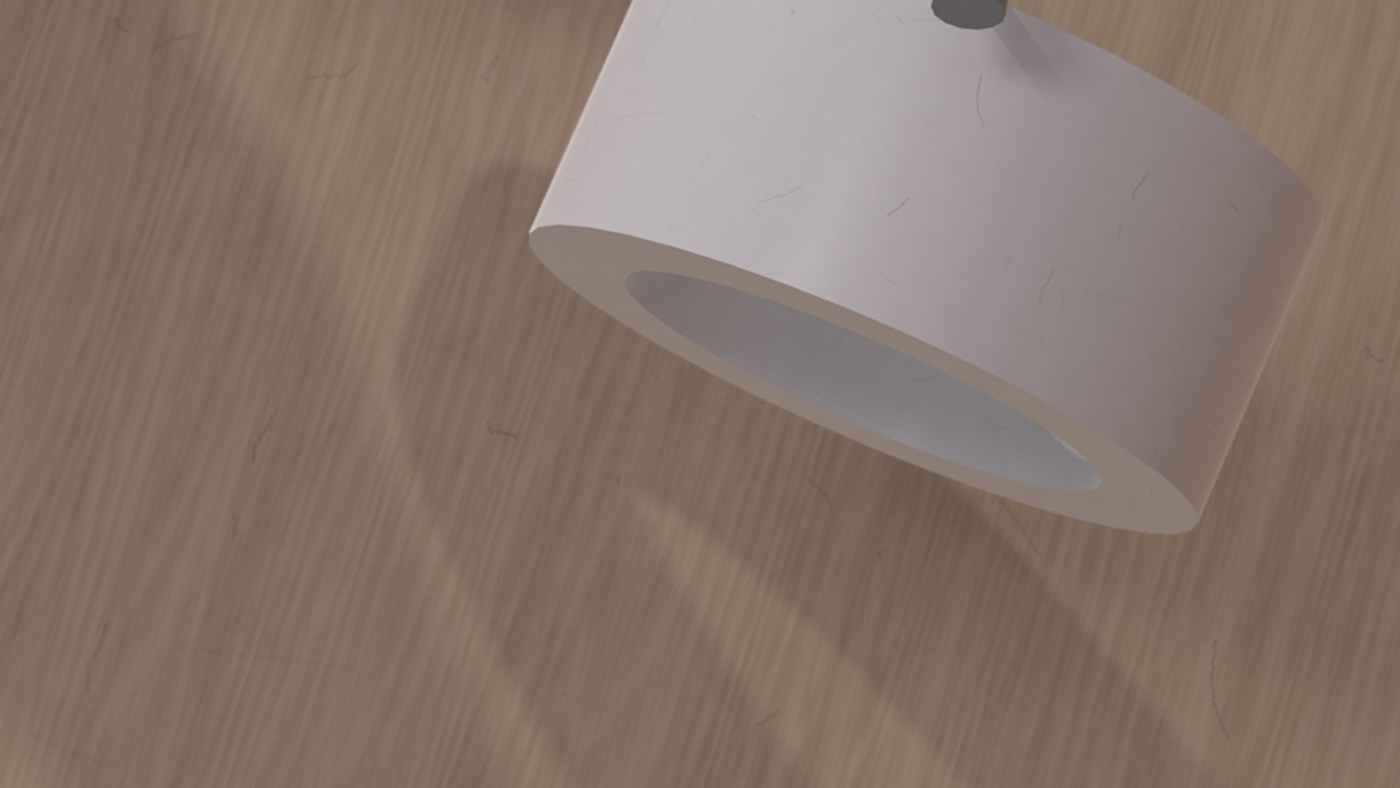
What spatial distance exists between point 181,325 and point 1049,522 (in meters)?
0.154

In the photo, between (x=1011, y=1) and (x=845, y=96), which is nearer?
(x=845, y=96)

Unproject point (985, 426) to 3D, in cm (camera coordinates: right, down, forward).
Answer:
(4.3, 0.5, 87.9)

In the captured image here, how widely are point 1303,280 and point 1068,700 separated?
0.268 ft

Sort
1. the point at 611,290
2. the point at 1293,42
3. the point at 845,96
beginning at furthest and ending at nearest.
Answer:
1. the point at 1293,42
2. the point at 611,290
3. the point at 845,96

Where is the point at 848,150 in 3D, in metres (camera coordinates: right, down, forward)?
(0.021, -0.034, 0.799)

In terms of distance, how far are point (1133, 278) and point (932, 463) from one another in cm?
9.2

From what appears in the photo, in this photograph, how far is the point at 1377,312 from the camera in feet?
3.192

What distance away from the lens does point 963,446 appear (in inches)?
34.61

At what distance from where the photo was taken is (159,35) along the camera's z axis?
1009 millimetres

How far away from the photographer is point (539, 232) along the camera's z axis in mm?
839

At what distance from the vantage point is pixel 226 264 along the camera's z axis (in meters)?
0.999

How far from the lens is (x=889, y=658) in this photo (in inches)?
38.20

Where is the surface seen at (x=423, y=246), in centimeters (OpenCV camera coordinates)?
(-4.8, -2.5, 99.5)

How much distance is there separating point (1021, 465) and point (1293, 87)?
138 millimetres

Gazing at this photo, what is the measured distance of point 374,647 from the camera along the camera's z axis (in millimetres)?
981

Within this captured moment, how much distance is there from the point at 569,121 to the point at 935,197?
0.209 meters

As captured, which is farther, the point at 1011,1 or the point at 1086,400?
the point at 1011,1

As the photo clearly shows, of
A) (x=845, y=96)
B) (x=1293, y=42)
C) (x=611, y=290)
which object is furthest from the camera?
(x=1293, y=42)

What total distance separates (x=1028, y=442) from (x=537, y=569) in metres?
0.134

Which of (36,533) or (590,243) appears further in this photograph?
(36,533)

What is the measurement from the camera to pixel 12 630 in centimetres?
98.9

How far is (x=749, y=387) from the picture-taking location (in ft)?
2.928
